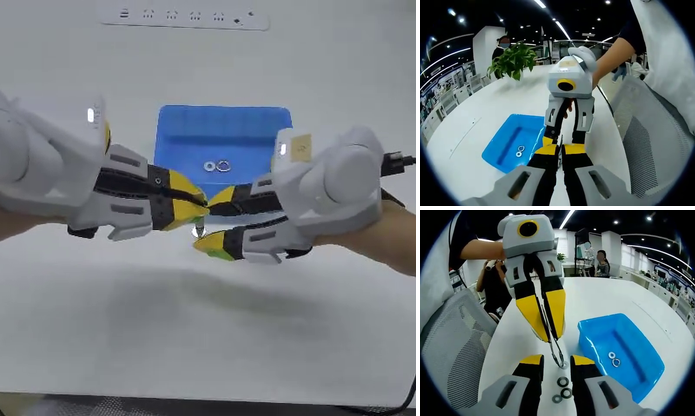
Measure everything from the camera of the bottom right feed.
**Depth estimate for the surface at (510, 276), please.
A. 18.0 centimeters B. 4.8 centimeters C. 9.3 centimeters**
C

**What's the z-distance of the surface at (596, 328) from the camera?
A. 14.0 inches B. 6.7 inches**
B

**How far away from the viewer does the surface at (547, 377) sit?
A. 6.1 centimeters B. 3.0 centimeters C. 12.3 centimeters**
C

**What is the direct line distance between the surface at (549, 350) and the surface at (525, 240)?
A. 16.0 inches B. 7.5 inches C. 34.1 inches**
B

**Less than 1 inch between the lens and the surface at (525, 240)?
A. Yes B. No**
B

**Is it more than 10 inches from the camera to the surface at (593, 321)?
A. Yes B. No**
B

